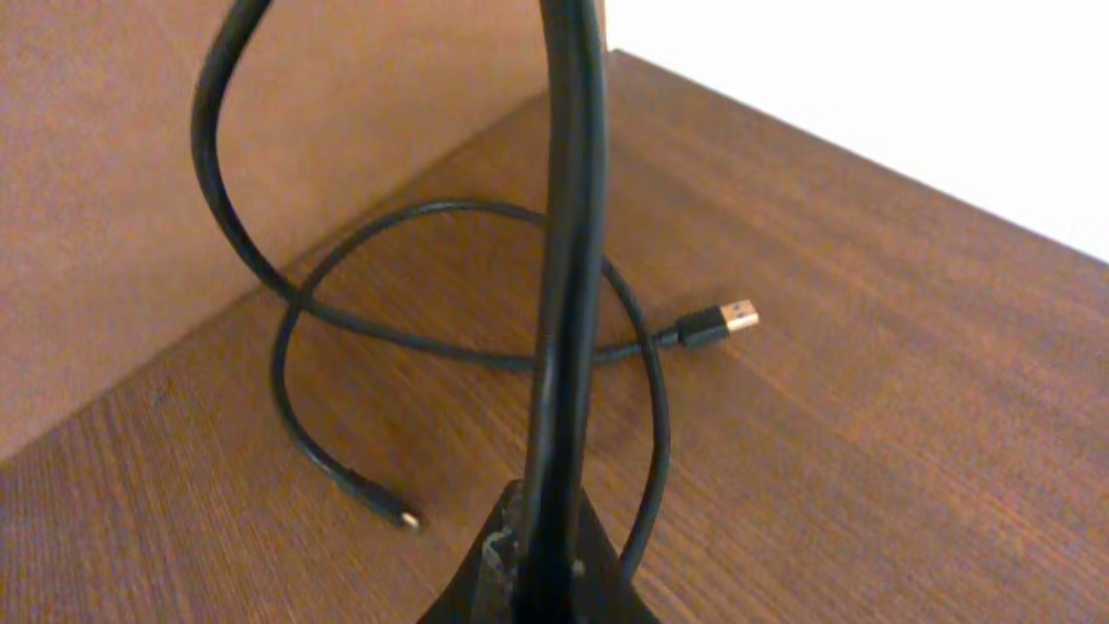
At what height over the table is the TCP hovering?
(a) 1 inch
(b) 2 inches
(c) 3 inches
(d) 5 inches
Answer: (d) 5 inches
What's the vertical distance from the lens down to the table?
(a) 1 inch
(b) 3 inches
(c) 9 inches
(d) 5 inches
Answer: (c) 9 inches
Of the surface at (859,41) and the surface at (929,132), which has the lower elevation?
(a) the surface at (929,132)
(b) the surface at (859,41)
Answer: (a) the surface at (929,132)
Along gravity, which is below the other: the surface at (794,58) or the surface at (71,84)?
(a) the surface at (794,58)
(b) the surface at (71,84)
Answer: (a) the surface at (794,58)
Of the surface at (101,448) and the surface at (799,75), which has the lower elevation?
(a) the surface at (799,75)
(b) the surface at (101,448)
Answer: (b) the surface at (101,448)
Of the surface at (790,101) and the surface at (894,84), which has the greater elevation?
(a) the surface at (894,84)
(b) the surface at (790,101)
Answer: (a) the surface at (894,84)
